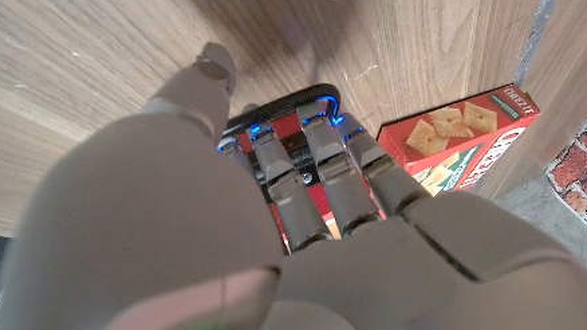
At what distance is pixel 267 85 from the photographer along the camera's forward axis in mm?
218

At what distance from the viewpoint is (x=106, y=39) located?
6.33 inches

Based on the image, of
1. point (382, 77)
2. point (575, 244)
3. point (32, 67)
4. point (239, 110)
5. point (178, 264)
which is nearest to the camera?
point (178, 264)

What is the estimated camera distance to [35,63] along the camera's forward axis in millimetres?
159

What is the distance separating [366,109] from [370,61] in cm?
5.6

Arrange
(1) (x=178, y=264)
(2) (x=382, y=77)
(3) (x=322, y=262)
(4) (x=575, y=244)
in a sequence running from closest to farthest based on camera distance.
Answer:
(1) (x=178, y=264) < (3) (x=322, y=262) < (2) (x=382, y=77) < (4) (x=575, y=244)

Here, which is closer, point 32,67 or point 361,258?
point 361,258

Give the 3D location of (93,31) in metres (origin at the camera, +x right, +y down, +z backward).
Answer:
(-0.097, -0.060, -0.156)

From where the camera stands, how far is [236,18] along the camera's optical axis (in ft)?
0.566

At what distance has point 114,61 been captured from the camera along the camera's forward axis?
0.170 m

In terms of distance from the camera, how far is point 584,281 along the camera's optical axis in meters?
0.055

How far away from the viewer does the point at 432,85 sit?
0.959 feet

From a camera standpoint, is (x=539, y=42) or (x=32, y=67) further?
(x=539, y=42)

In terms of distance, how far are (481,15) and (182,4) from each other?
0.232 m

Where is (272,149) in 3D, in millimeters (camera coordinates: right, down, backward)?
(-10, -7, -153)

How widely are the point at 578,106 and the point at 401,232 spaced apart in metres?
0.698

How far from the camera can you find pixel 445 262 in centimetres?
6.4

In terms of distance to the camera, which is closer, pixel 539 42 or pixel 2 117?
pixel 2 117

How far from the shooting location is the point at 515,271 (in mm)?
57

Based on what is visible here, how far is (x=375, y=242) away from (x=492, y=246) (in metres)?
0.026

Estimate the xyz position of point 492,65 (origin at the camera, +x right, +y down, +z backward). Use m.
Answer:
(0.213, -0.098, -0.304)

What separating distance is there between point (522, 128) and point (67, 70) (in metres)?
0.431

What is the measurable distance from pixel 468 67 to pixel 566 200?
2.980 ft
